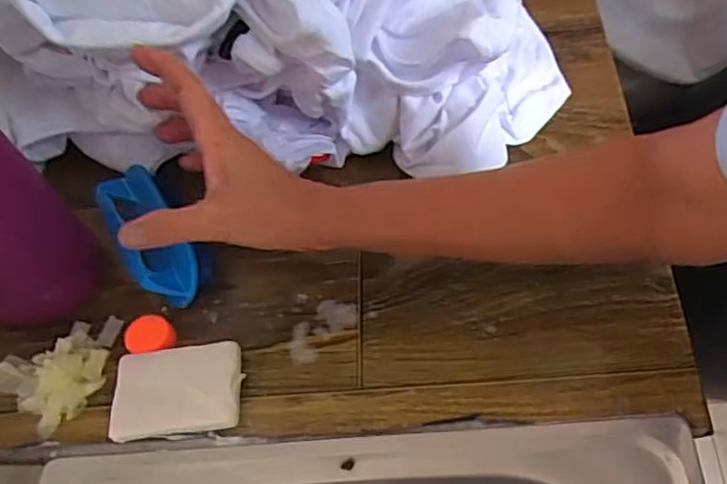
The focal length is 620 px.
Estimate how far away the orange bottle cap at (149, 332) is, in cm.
43.0
